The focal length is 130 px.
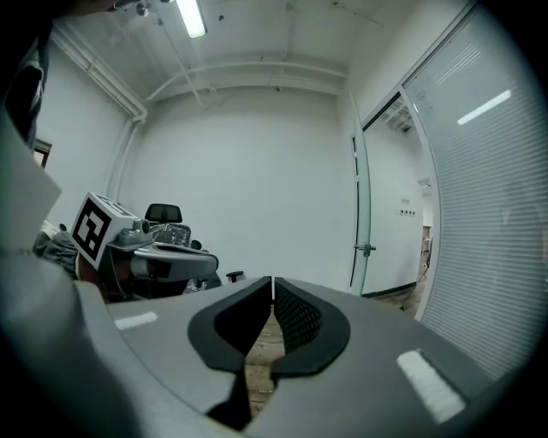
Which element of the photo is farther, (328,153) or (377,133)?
(328,153)

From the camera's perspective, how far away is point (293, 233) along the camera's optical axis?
5.020 feet

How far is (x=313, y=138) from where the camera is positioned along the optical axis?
160.0 centimetres

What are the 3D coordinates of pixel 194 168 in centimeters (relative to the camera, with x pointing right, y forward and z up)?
(-111.6, 157.1, 67.8)

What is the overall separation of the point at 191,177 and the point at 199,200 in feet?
1.202

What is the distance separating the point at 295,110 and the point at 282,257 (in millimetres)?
2116

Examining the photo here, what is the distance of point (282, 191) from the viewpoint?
5.104 ft

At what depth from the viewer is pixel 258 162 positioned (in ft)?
5.167

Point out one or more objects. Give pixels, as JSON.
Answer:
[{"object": "door", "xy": [362, 213]}]

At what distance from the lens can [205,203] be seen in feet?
5.075

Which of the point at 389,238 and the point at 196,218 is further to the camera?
the point at 196,218

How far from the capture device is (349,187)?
1462mm

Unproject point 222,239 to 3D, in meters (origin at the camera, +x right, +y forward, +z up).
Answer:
(-0.654, 1.523, -0.278)

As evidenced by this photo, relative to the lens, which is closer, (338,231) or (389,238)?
(389,238)

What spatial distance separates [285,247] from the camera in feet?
4.992

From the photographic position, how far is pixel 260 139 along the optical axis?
1.591 m

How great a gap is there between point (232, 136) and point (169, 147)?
110.4 cm

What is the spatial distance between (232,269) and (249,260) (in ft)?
0.842
